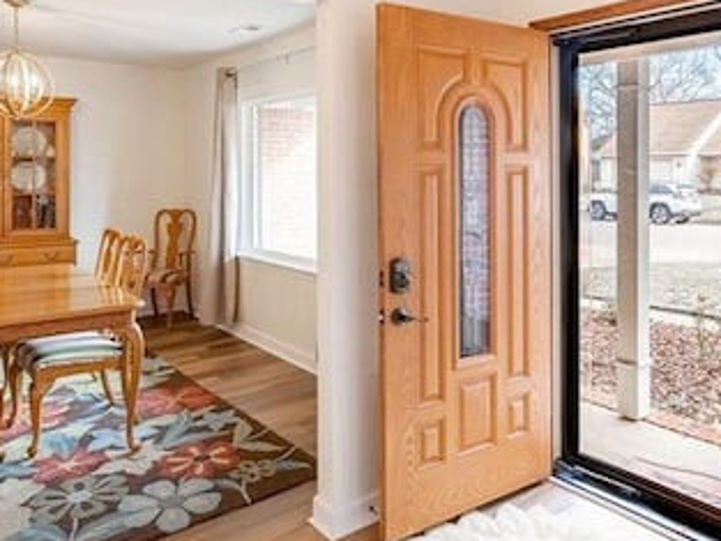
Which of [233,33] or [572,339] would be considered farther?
[233,33]

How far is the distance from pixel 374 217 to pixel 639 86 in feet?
5.46

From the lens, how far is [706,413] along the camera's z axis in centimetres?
339

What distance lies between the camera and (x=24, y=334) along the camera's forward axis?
9.95ft

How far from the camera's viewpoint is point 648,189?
3213 mm

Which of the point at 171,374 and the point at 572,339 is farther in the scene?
the point at 171,374

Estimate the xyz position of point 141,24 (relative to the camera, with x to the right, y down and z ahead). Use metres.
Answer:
(-1.53, -1.75, 4.18)

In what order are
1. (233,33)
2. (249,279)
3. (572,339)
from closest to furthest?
(572,339) < (233,33) < (249,279)

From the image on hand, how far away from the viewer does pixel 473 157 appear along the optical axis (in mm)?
2561

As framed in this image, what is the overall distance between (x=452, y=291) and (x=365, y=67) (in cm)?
99

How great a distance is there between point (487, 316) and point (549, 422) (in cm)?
69

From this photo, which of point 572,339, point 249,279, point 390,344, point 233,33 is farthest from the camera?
point 249,279

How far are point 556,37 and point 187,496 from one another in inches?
107

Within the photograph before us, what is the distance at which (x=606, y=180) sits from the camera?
129 inches

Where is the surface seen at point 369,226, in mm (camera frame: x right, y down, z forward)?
(46, -200, 2582)

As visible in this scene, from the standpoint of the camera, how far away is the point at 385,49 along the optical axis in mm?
2224

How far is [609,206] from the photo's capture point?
332cm

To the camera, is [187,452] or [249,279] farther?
[249,279]

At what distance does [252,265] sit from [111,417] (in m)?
1.89

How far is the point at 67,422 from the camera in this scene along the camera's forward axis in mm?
3803

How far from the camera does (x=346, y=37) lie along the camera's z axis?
2.39 metres

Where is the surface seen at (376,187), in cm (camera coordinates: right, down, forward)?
(7, -36, 253)

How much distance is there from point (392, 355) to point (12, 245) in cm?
413
